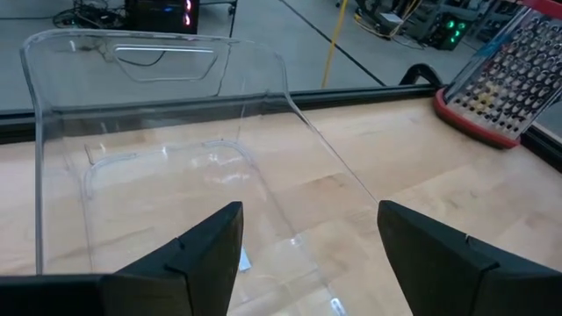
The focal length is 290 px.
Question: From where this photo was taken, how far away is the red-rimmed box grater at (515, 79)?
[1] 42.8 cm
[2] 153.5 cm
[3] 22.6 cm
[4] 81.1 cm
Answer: 1

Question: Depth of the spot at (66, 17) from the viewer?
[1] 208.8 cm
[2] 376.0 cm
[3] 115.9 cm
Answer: 1

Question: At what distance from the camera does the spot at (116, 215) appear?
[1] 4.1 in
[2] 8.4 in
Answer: 2

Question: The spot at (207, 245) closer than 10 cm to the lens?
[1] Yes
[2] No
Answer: 1

